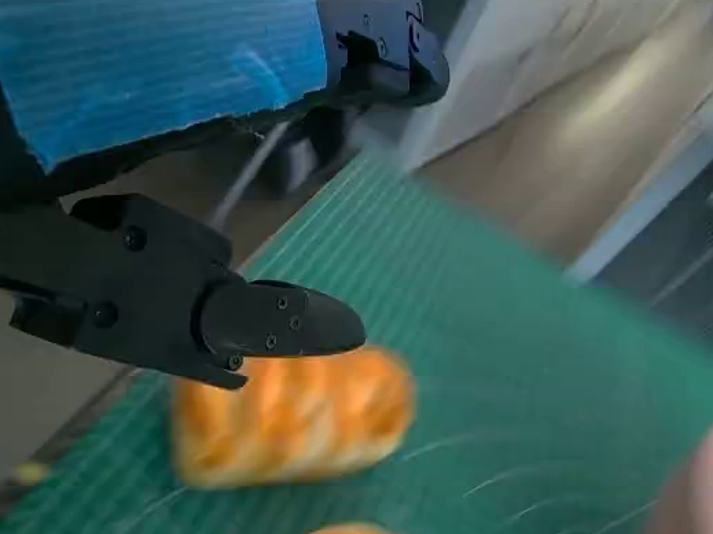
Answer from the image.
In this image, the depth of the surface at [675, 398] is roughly 0.39 m.
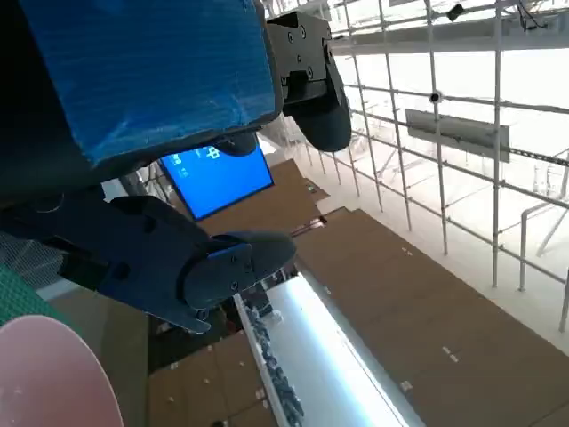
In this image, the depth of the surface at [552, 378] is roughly 1.72 m.
